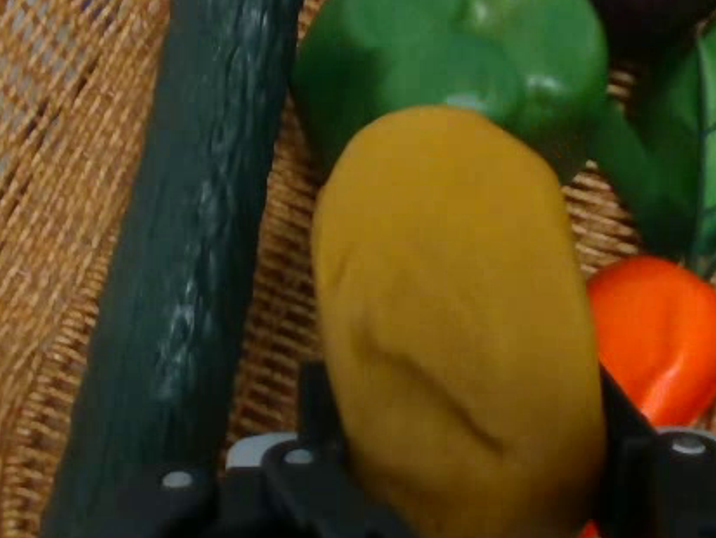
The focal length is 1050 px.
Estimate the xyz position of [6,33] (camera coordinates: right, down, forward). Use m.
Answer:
(-0.104, -0.069, 0.306)

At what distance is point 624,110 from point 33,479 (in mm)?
204

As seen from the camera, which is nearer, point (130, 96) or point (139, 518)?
point (139, 518)

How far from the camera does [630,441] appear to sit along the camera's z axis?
158 millimetres

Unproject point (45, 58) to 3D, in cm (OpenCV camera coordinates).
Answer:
(-9.4, -6.4, 31.3)

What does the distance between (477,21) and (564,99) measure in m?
0.03

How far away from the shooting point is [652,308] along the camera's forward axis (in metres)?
0.26

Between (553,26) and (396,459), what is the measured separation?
12.9cm

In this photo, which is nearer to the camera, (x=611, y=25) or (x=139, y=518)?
(x=139, y=518)

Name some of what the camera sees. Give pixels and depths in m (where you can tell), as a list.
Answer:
- long dark green cucumber (184, 210)
- yellow-brown potato (453, 323)
- green bell pepper (453, 30): 0.247 m
- orange carrot (664, 342): 0.251 m

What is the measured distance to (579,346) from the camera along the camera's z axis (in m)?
0.16

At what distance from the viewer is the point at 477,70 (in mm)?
243

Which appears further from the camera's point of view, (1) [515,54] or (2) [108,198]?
(2) [108,198]

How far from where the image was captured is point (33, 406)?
30.6 centimetres

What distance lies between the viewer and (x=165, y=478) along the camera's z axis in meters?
0.14

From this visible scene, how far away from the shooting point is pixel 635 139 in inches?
12.00

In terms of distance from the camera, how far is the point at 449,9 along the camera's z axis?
0.25 metres

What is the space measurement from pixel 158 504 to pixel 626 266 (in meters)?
0.16
